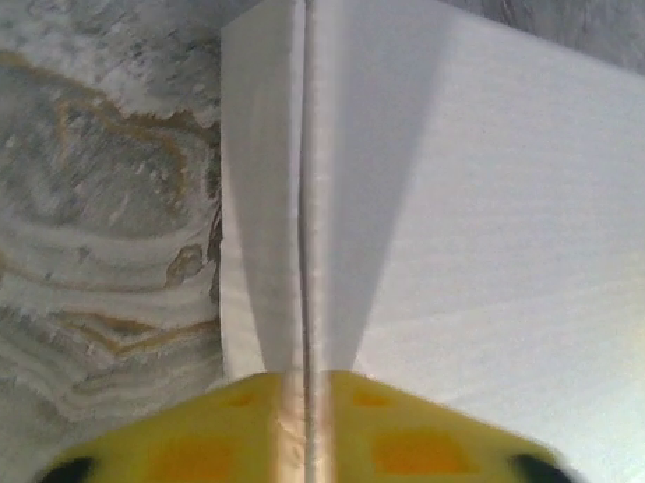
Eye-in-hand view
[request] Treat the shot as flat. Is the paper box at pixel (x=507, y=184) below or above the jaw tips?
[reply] Above.
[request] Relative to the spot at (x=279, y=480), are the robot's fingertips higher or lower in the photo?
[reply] Higher.
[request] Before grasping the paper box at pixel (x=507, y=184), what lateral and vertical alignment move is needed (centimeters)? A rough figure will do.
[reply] Right: 5 cm / up: 2 cm.
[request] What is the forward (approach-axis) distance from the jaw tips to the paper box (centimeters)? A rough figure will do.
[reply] 5 cm.
